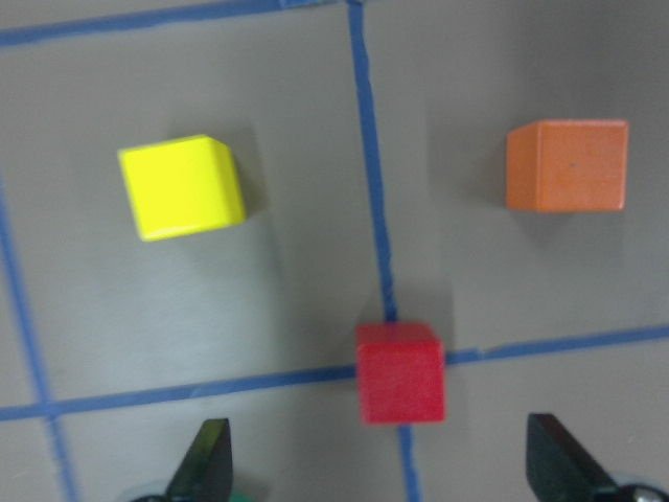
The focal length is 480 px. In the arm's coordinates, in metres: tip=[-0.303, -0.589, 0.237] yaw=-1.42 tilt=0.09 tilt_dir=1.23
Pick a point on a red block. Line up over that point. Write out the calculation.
Red block: at (400, 355)
Where the gripper would land: (378, 316)
Error right in the picture: about 0.013 m
Error up in the picture: about -0.014 m
Picture right, in the arm's axes = (cos(yaw), sin(yaw)) = (cos(-1.42), sin(-1.42)) = (0.150, -0.989)
Picture up, in the arm's axes = (-sin(yaw), cos(yaw)) = (0.989, 0.150)
Move = error right * picture right + error up * picture up = 0.013 * (0.150, -0.989) + (-0.014) * (0.989, 0.150) = (-0.012, -0.015) m
Target = tip + move = (-0.303, -0.589) + (-0.012, -0.015) = (-0.315, -0.604) m
Length of the move = sqrt((-0.012)^2 + (-0.015)^2) = 0.019 m
Lined up to begin with (within 0.02 m)? 0.019 < 0.02, so yes
